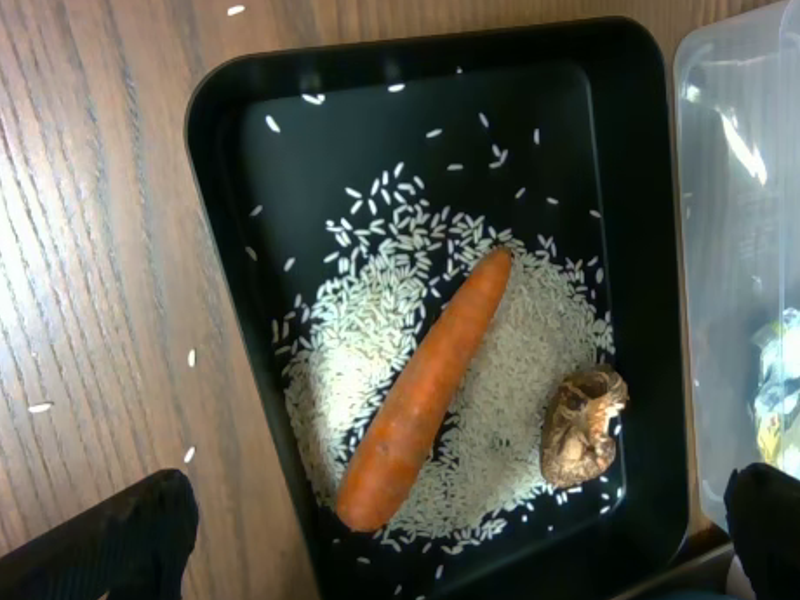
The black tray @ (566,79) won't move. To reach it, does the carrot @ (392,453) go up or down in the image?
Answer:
up
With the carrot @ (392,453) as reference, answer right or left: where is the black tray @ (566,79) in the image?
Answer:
right
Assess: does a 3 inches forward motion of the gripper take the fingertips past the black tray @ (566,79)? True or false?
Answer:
false
